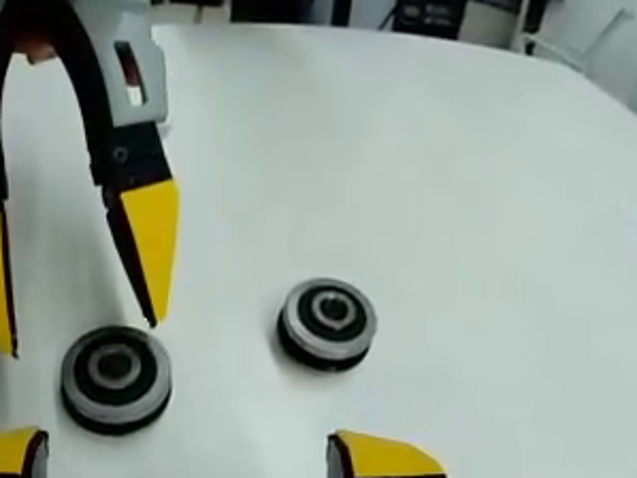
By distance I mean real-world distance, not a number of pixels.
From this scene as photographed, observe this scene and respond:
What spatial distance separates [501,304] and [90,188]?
25.6cm

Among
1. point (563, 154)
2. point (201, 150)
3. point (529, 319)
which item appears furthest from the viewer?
point (563, 154)

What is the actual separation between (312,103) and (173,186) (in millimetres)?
269

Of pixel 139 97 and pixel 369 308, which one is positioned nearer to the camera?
pixel 139 97

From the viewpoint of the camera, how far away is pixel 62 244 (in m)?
0.204

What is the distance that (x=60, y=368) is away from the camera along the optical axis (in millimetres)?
156

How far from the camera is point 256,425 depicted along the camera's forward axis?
0.165m

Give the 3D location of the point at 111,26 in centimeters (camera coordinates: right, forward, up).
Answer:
(-6.9, 13.3, 7.6)

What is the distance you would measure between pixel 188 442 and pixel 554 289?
246mm

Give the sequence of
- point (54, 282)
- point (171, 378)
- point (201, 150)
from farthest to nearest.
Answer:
point (201, 150), point (54, 282), point (171, 378)

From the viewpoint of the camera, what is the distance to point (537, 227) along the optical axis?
1.069ft

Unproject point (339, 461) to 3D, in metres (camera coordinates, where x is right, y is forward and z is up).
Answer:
(0.008, 0.098, -0.052)

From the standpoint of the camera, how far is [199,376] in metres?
0.173

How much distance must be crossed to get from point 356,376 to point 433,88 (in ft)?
1.320

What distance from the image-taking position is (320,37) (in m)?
0.564

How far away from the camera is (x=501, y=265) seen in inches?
10.96

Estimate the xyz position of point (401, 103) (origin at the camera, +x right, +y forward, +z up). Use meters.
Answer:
(0.089, 0.439, 0.133)

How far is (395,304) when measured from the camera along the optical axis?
0.232m

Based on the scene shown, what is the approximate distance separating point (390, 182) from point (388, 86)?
195 mm

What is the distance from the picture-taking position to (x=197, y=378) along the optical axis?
17.3cm

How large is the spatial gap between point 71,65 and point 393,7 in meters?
1.983

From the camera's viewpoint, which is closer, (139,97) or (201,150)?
(139,97)
